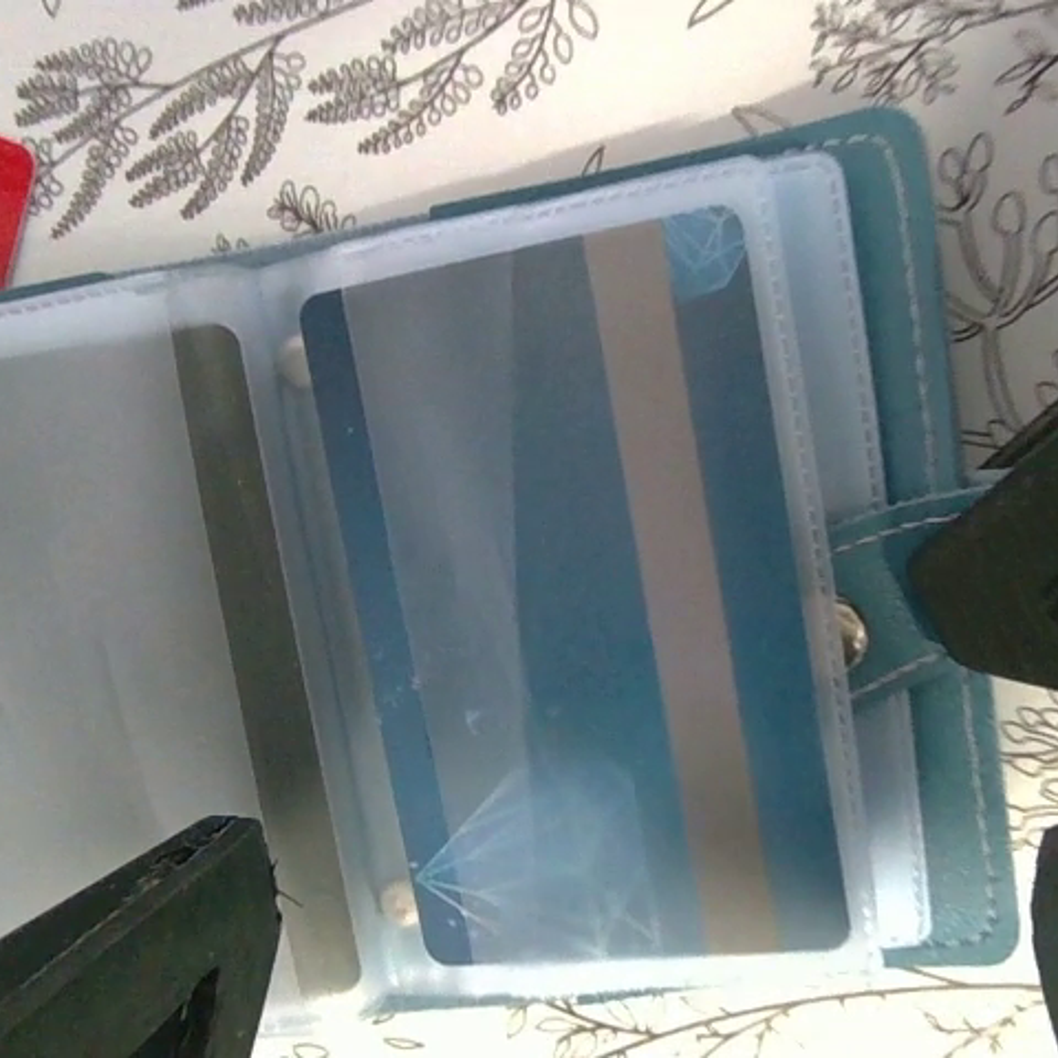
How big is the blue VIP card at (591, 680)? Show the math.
Actual size ≈ 8.5 cm
Opposite edges: (518, 251), (639, 955)
Size in pixels = √((639 − 518)² + (955 − 251)²) = 714 px
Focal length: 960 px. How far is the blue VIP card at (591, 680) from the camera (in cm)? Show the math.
Depth = focal length × actual size / size in pixels = 960 × 8.5 / 714 = 11.4 cm
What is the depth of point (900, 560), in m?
0.11
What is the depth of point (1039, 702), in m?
0.12
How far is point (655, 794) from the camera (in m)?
0.11
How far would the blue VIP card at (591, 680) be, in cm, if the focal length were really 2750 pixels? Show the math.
Depth = focal length × actual size / size in pixels = 2750 × 8.5 / 714 = 32.7 cm
